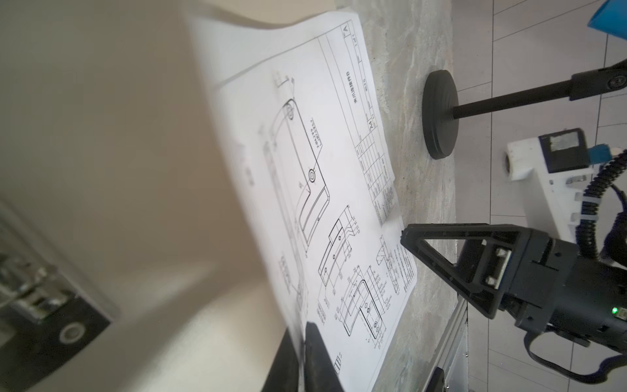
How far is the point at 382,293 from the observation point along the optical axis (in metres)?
0.232

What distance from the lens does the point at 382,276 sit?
230 millimetres

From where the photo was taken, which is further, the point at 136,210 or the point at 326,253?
the point at 326,253

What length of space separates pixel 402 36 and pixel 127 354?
33.0cm

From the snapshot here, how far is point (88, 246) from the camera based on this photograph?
0.076m

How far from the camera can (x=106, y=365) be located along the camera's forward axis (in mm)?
81

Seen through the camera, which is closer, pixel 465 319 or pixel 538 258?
pixel 538 258

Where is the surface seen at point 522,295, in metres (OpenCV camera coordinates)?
(0.156, 0.058, 0.155)

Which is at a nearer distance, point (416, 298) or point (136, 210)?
point (136, 210)

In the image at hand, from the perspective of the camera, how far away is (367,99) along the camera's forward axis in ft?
0.644

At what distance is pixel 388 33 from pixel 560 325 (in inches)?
10.66

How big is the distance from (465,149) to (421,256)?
364 mm

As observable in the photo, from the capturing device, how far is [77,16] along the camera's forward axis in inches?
2.83

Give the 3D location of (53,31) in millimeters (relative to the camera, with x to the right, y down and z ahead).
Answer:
(-79, -52, 69)

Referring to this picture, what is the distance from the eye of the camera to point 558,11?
0.331m

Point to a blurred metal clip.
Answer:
[33, 298]

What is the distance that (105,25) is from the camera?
3.01 inches

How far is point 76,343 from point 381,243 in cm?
21.8
